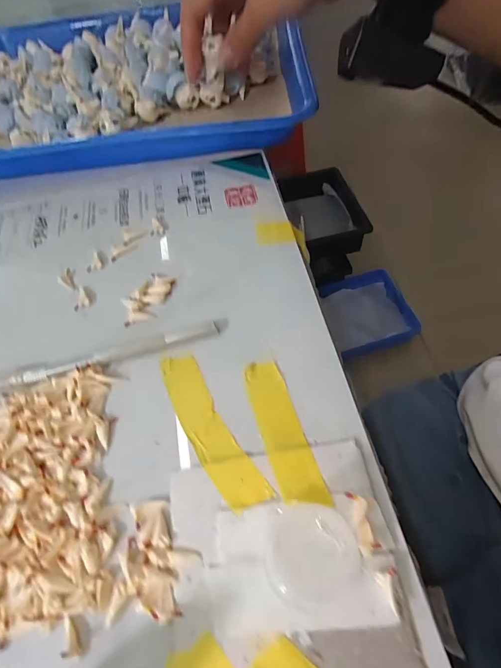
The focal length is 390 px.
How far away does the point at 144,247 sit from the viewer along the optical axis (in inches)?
10.81

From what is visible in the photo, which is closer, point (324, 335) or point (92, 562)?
point (92, 562)

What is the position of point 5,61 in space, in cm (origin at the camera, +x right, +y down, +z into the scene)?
(-24.2, -26.8, 41.3)

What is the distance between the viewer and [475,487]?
1.011 ft

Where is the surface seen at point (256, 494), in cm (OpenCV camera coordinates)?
(0.3, 7.2, 17.1)

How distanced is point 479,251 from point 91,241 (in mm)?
1476

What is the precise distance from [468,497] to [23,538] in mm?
314

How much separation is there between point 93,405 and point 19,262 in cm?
14.0

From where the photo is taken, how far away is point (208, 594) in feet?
0.496

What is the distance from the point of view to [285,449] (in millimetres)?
183

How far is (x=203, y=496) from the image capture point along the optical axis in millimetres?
174

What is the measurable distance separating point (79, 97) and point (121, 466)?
12.40 inches

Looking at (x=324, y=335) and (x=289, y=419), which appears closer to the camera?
(x=289, y=419)

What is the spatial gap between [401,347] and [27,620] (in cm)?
101.0

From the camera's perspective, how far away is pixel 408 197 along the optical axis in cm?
143.4

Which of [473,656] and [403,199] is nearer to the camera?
[473,656]

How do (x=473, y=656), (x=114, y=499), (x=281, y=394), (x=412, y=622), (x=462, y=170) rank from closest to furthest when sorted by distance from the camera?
(x=412, y=622) → (x=114, y=499) → (x=281, y=394) → (x=473, y=656) → (x=462, y=170)

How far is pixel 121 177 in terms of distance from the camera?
323 mm

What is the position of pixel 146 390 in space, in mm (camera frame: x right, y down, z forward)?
(-57, 31, 213)

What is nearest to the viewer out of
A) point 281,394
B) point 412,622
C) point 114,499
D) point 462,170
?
point 412,622

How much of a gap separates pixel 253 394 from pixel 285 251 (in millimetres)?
104

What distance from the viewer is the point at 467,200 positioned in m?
1.427

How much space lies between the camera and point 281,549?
15.5cm
